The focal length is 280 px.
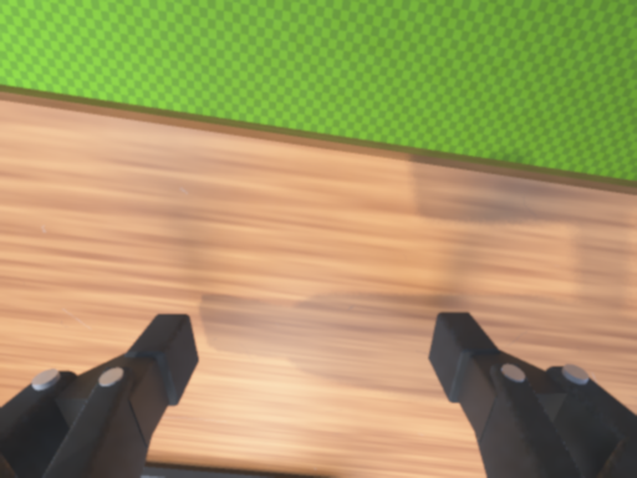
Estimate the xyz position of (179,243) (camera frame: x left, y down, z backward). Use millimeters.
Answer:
(46, 1, -93)

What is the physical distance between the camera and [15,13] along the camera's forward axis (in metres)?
0.577

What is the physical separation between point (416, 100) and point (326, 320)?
2.179ft

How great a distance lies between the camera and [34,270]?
99 millimetres

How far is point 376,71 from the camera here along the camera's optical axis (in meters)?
0.608

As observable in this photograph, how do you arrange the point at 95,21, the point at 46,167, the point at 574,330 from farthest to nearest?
the point at 95,21, the point at 574,330, the point at 46,167

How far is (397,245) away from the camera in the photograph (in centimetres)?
9.2

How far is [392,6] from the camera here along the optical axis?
0.560 meters

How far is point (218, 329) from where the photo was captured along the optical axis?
109 mm

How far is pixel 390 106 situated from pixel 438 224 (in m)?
0.637

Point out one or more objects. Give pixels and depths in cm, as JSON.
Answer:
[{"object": "pencil", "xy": [208, 472], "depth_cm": 14.6}]

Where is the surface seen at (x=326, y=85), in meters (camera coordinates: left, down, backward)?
(-0.018, -0.343, -0.621)

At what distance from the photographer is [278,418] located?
13.2 centimetres

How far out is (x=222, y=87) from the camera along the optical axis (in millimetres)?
628

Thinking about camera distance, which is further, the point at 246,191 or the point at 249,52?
the point at 249,52

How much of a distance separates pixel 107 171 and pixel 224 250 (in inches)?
1.62

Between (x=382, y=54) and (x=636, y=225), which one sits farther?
(x=382, y=54)

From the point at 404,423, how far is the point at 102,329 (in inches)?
5.44
